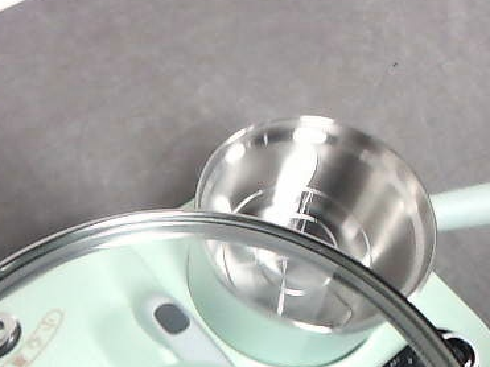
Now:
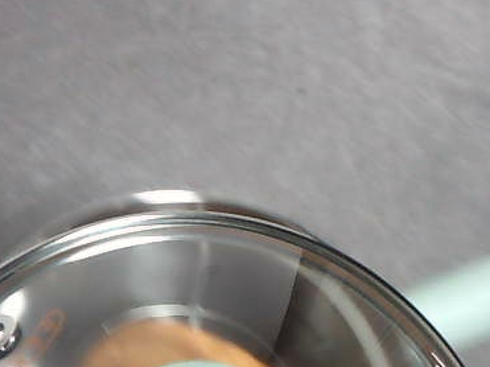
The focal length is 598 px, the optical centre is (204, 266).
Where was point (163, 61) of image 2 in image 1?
[294, 33]
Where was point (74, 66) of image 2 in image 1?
[231, 33]
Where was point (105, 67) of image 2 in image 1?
[252, 35]
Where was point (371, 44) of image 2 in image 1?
[455, 32]
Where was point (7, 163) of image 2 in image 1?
[183, 97]
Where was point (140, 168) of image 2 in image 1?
[272, 109]
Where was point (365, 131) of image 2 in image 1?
[438, 98]
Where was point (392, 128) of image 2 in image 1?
[460, 98]
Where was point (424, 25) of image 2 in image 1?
out of view
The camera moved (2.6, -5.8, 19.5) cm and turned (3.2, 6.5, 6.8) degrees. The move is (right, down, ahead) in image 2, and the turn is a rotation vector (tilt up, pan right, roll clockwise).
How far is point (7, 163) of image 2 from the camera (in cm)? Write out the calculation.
In image 1: (183, 97)
Lens distortion: small
Corrected for the turn = (183, 97) rotated by (-3.2, -6.5, -6.8) degrees = (97, 138)
Disparity in x = 97 − 7 = 90 px
Pixels from centre = 97 − 204 = -107 px
Depth = (focal length × move right − pixels from centre × move ahead) ÷ disparity = (598 × 2.6 − (-107) × 19.5) ÷ 90 = (1554.8 − (-2086.5)) ÷ 90 = 3641.3 ÷ 90 = 40.5 cm
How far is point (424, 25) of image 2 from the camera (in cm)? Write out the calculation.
In image 1: out of view, so can't triangulate
Estimated depth ≈ 54.1 cm
